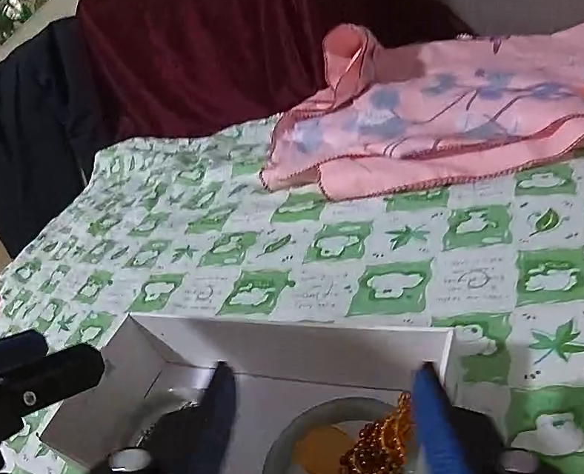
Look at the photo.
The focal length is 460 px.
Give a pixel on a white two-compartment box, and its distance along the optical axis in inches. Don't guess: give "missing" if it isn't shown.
(299, 344), 8.0 inches
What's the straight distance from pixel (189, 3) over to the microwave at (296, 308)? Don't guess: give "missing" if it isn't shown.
missing
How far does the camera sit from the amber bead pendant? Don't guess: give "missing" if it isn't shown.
Roughly 6.2 inches.
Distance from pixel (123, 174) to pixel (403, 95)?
Roughly 17.6 inches.
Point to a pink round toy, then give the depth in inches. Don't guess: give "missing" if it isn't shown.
missing
